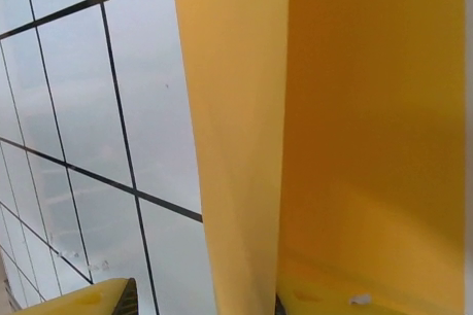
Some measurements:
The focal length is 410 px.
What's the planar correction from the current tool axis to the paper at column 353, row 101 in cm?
4.1 cm right; 3.6 cm up.
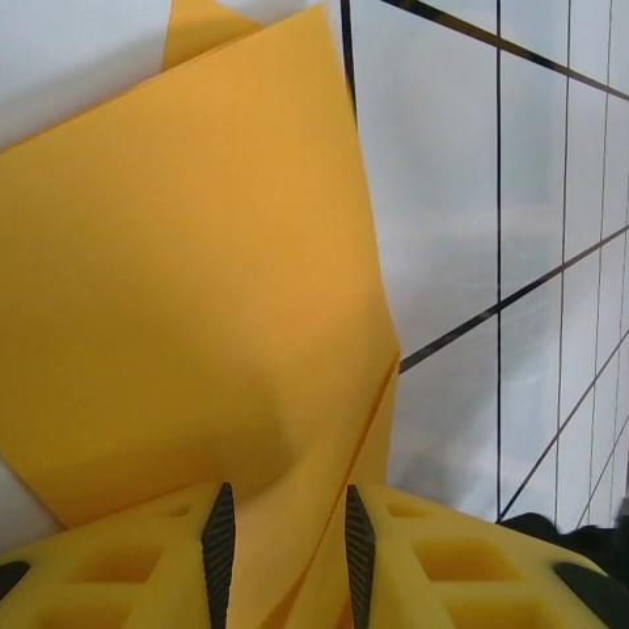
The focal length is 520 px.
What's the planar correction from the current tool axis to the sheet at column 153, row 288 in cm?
2.2 cm left; 3.9 cm up.
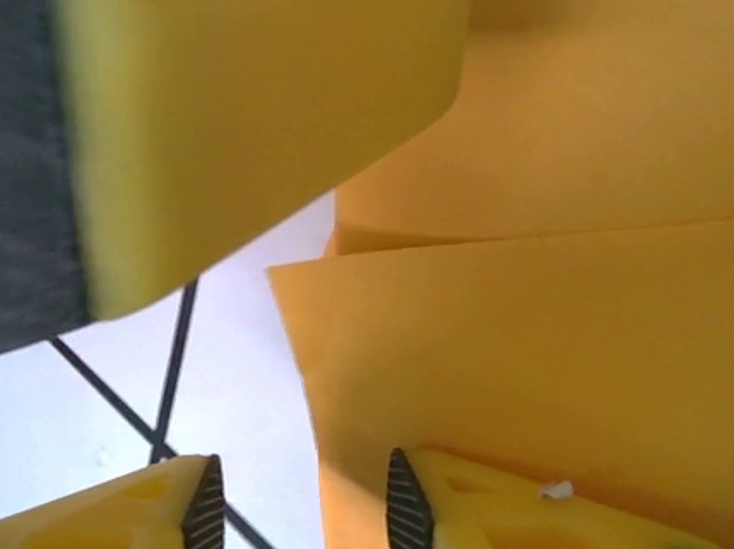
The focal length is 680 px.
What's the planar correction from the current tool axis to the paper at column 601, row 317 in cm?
3.3 cm right; 3.0 cm up.
